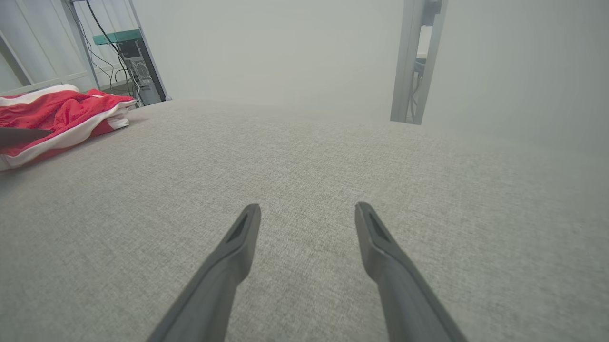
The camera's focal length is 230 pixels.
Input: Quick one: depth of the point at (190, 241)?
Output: 14.0 cm
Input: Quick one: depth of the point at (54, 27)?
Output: 156.7 cm
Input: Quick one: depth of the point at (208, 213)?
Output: 15.9 cm
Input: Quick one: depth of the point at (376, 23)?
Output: 47.3 cm
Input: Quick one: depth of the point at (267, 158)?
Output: 21.6 cm
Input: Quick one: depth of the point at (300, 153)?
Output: 21.8 cm
